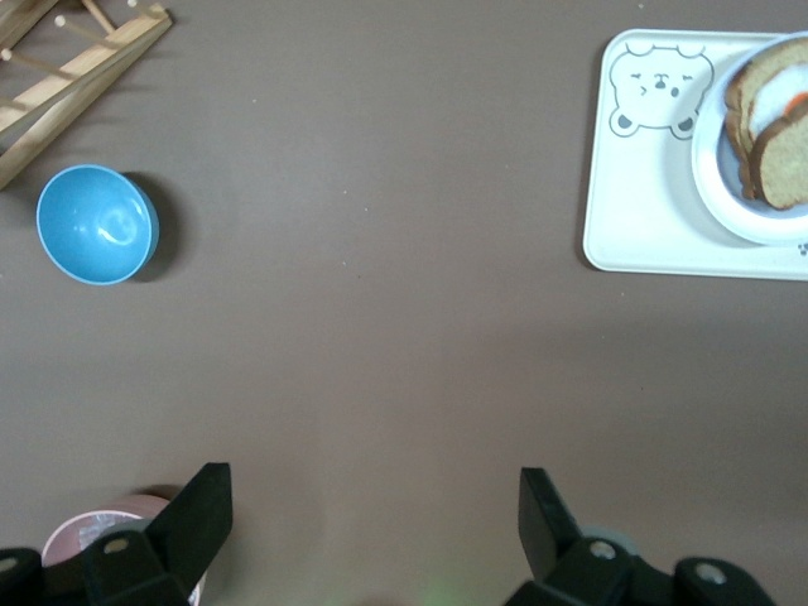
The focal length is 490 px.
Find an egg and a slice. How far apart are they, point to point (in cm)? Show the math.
Egg: pixel (784, 91), depth ~ 51.0 cm
Slice: pixel (778, 158), depth ~ 51.1 cm
Offset in the image plane ~ 6.9 cm
Depth offset = 51.1 - 51.0 = 0.1 cm
Total distance = sqrt(offset in the image plane**2 + depth offset**2) = sqrt(6.9**2 + 0.1**2) = 6.9 cm
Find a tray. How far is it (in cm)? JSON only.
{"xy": [649, 224], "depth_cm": 58.1}
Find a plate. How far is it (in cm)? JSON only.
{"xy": [750, 220], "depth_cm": 57.3}
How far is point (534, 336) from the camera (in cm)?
61.1
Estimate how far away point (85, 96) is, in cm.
55.8
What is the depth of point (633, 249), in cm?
58.6
